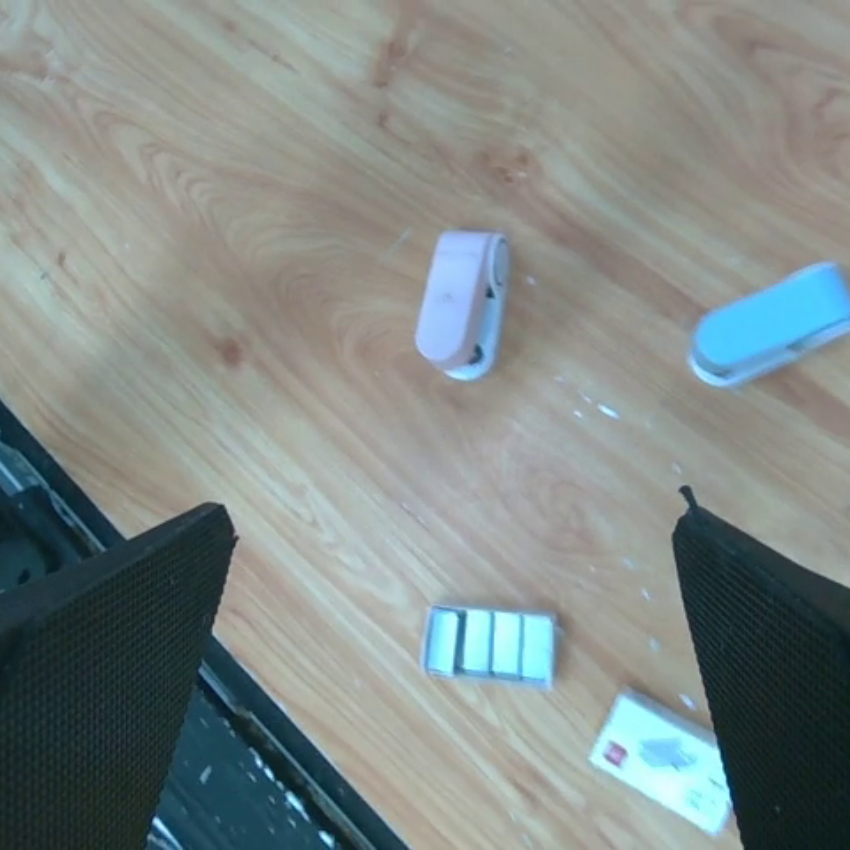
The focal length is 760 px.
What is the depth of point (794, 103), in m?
0.32
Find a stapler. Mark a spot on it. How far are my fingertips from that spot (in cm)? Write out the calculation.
Where the fingertips would meet: pixel (449, 521), depth ≈ 14.9 cm
Stapler: pixel (457, 332), depth ≈ 31.7 cm
Ahead = object depth − fingertip depth = 31.7 − 14.9 = 16.8 cm
Right of the fingertips ≈ -0.3 cm
Down from the fingertips ≈ -5.6 cm
Distance = √(ahead² + right² + down²) = √(16.8² + (-0.3)² + (-5.6)²) = 17.7 cm
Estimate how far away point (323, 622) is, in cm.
36.7
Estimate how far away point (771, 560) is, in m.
0.11
